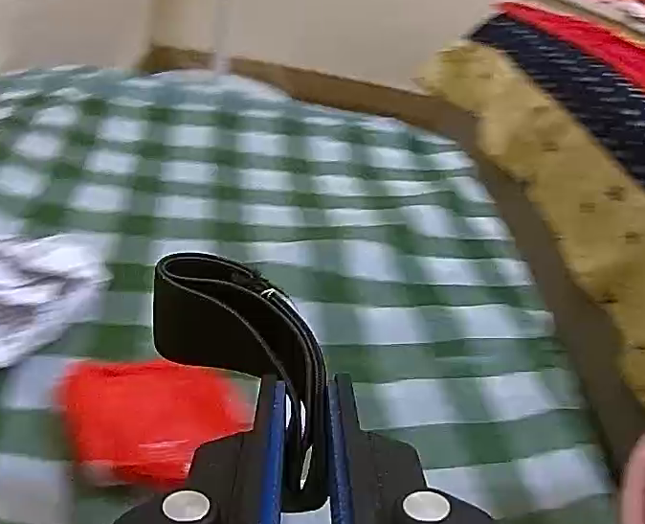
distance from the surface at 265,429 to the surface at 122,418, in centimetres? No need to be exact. Roughly 14 centimetres in a straight line.
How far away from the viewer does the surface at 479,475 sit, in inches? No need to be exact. 10 inches or so.
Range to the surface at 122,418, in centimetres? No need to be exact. Somewhere near 21 centimetres.
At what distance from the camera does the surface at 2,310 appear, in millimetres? The surface at 2,310 sits about 250 millimetres away.
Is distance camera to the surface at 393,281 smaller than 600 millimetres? Yes.
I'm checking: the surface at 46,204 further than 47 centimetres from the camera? No.
